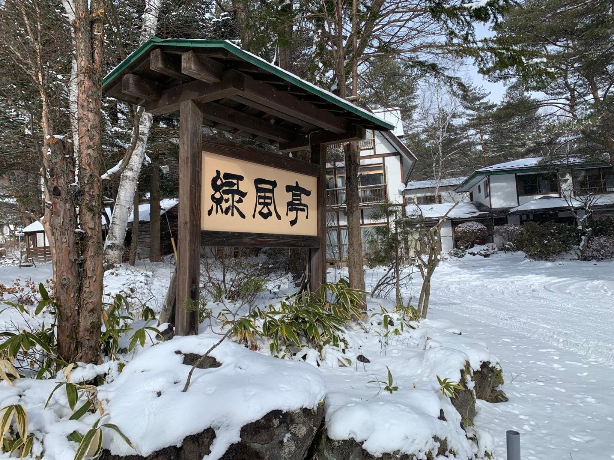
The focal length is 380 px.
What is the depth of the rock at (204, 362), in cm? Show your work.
Edges: (175, 353), (219, 361)
Real size: about 31.5 cm
Size in the image = sqrt((219 - 175)^2 + (361 - 353)^2) = 45 px
Depth = focal length * real size / size in the image = 380 * 31.5 / 45 = 266.0 cm
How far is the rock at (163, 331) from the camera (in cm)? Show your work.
Edges: (156, 334), (174, 334)
Real size: about 18.3 cm
Size in the image = 174 - 156 = 18 px
Depth = focal length * real size / size in the image = 380 * 18.3 / 18 = 386.3 cm
